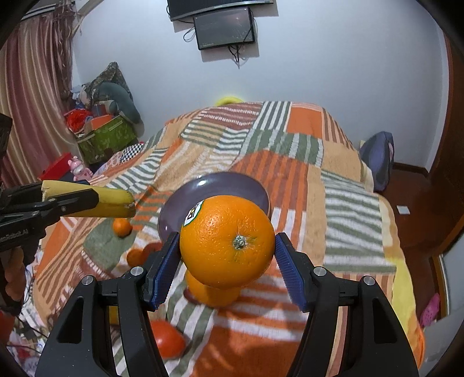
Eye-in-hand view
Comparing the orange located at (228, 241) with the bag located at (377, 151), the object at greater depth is the bag.
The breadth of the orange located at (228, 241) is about 5.7 centimetres.
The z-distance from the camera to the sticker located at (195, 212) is 10.6 centimetres.
